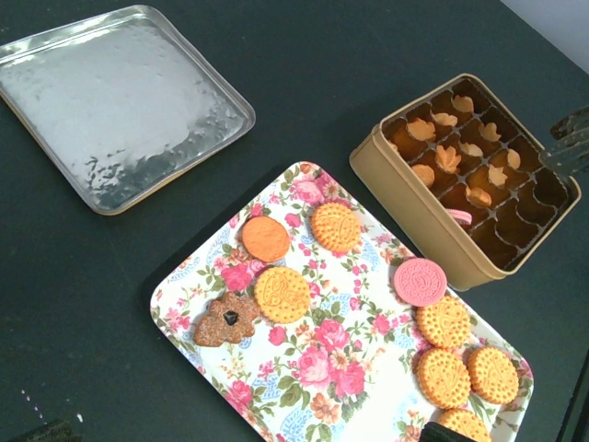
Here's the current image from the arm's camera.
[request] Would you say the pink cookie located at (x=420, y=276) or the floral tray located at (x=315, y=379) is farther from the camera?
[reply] The pink cookie, it's more distant.
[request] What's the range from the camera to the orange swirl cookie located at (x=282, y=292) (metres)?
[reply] I'd say 0.329 m.
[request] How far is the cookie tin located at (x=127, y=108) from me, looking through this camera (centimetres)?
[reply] Approximately 37.1 cm.
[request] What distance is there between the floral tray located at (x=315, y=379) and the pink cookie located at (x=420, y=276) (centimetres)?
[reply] Approximately 13.9 cm.
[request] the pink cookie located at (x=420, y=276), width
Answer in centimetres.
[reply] About 4.7 cm.
